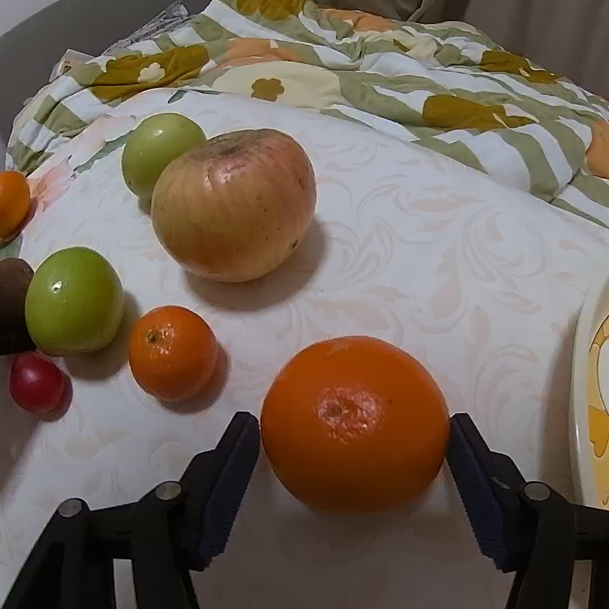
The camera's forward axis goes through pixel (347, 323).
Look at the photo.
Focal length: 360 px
Operator: What would the coordinates of the mandarin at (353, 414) be in the camera's reference frame (x right, y down, z forward), in mm?
Robot: (1, 22, 92)
Operator: Where in 3D space is the apple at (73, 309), relative to the camera? Use the camera axes x right, y down, z forward and give the answer in mm.
Robot: (-111, -8, 112)
